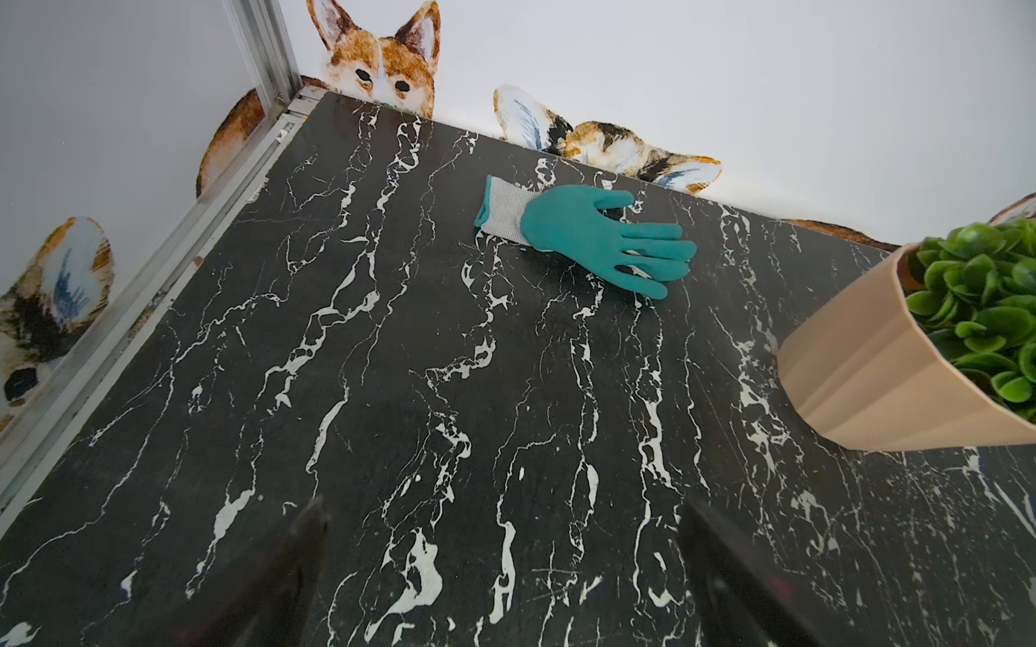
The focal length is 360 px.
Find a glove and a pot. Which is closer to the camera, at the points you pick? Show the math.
Glove: at (556, 221), depth ≈ 35.8 cm
Pot: at (868, 380), depth ≈ 25.8 cm
Comparison: 25.8 < 35.8
Answer: pot
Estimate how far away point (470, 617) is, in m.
0.222
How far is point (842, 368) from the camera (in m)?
0.275
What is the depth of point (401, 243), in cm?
34.4
